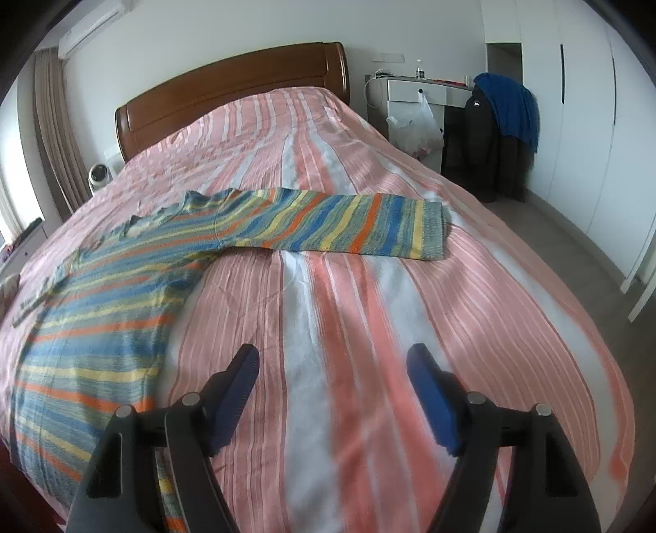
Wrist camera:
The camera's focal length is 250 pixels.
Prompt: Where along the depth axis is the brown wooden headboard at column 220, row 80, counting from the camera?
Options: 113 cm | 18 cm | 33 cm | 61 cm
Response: 113 cm

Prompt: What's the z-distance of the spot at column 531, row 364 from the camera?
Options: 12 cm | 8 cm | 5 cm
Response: 12 cm

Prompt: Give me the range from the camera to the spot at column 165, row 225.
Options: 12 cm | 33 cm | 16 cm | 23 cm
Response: 33 cm

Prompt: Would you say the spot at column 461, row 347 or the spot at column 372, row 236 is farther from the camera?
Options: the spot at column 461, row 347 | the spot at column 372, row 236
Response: the spot at column 372, row 236

